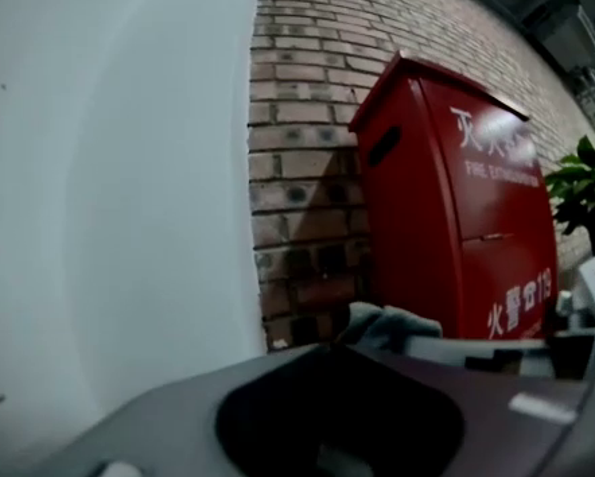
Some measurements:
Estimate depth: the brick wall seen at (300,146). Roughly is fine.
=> 38 centimeters.
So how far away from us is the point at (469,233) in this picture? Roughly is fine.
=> 18 centimeters.
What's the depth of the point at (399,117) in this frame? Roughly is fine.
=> 23 centimeters.
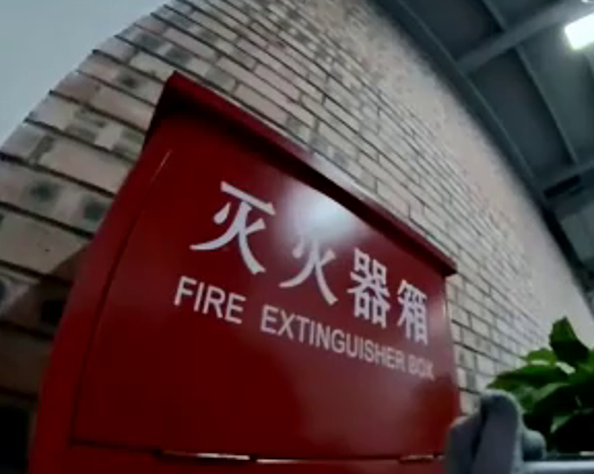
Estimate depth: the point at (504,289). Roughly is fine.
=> 101 centimeters.
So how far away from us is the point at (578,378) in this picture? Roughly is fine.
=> 32 centimeters.
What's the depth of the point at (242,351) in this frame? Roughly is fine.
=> 18 centimeters.
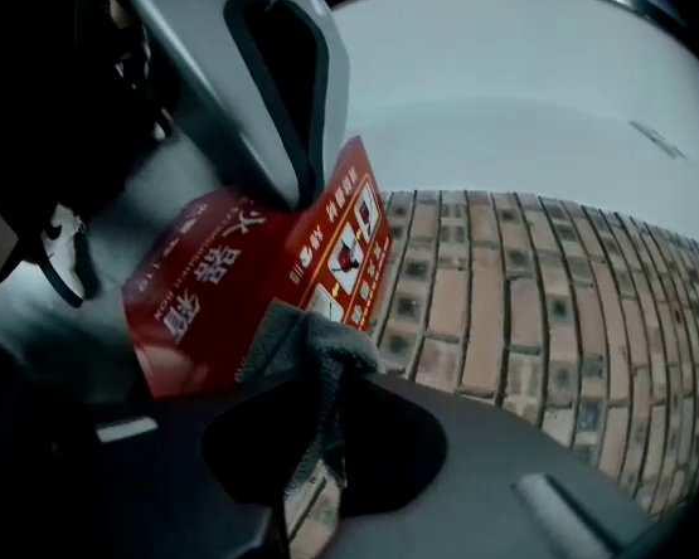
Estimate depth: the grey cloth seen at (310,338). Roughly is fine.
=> 11 centimeters.
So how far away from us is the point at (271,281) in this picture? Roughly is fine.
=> 12 centimeters.
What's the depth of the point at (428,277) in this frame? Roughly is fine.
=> 31 centimeters.
